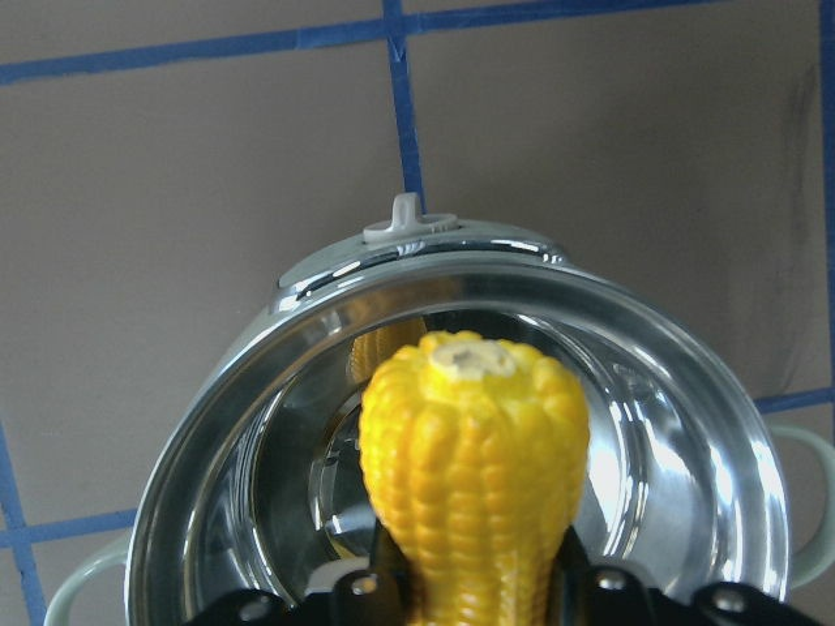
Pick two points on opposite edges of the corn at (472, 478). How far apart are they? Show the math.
Actual size: about 4.5 cm
Edges: (364, 478), (583, 478)
Size in the image = 583 - 364 = 219 px
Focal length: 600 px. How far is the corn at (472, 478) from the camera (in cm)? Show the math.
Distance = focal length * actual size / size in the image = 600 * 4.5 / 219 = 12.3 cm
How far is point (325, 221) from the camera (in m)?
0.322
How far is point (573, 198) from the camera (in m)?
0.332
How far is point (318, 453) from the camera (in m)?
0.290
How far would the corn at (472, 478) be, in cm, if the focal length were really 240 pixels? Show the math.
Distance = focal length * actual size / size in the image = 240 * 4.5 / 219 = 4.9 cm
